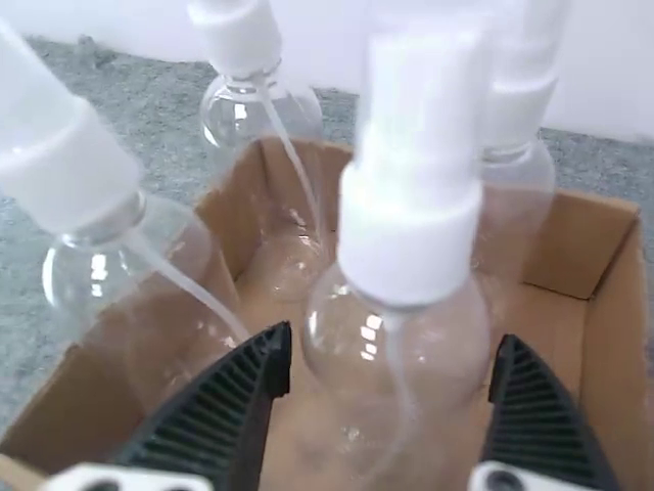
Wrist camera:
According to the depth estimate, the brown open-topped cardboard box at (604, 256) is 185 millimetres from the camera.
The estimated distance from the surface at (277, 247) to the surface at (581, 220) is 136 millimetres.
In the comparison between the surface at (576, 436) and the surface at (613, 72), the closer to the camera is the surface at (576, 436).
